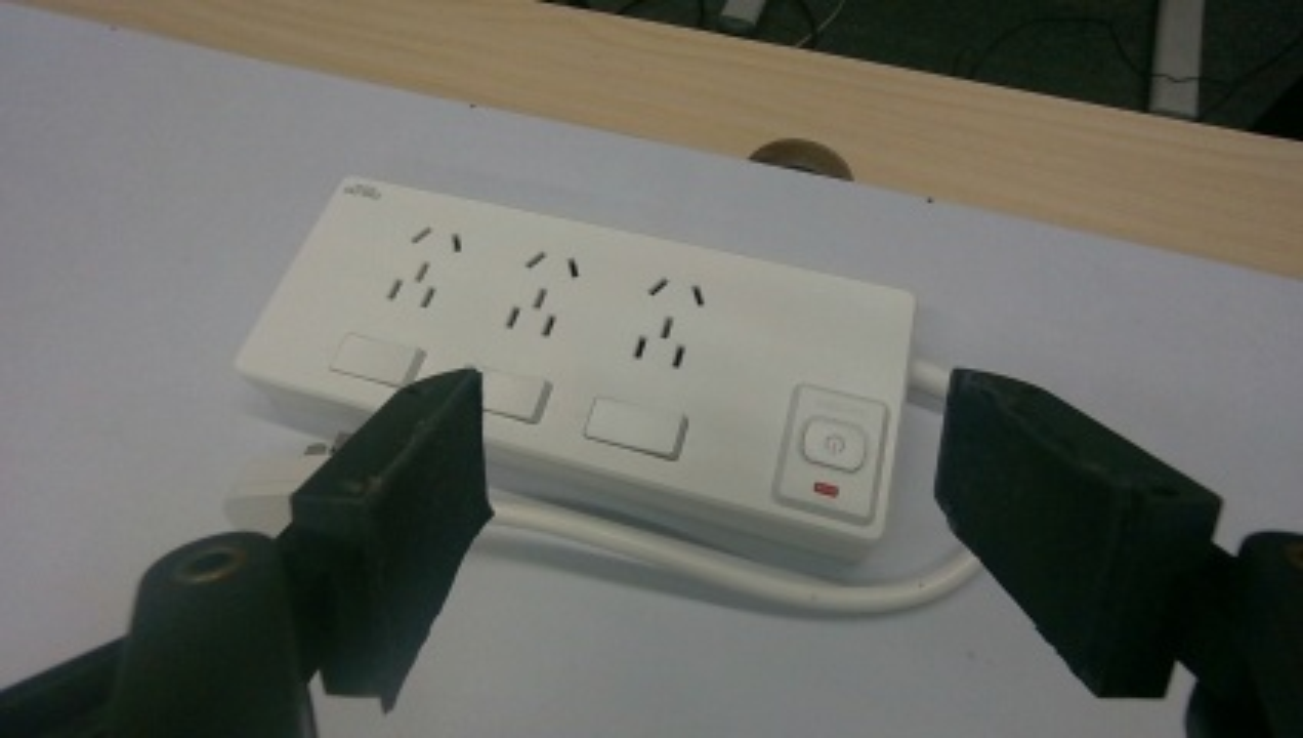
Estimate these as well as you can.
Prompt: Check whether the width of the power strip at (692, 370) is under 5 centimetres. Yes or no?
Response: no

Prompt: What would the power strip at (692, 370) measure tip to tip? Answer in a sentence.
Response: My estimate is 21.0 centimetres.

